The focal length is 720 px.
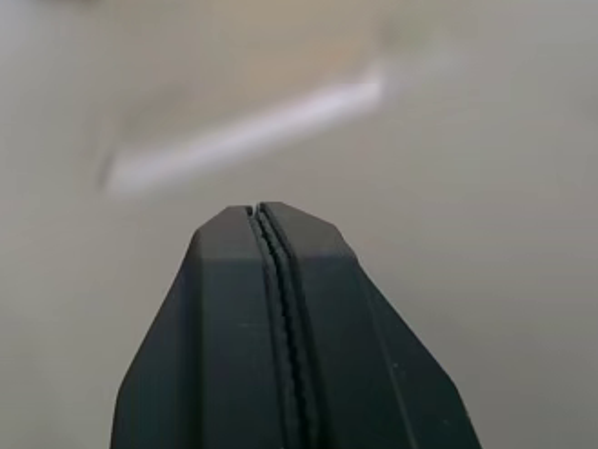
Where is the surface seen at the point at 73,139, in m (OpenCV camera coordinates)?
(-0.083, -0.031, 0.254)

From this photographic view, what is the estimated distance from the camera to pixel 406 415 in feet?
0.21

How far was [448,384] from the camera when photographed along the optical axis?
7.0 cm

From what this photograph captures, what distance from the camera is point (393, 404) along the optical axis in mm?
65

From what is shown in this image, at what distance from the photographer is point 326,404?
0.06 meters

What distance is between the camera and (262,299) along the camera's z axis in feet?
0.24

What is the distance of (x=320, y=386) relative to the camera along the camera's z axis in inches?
2.55

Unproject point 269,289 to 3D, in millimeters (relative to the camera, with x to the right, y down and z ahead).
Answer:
(-3, 6, 73)

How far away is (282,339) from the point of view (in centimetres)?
6.9

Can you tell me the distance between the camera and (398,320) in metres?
0.07

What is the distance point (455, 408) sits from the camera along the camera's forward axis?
0.222 feet
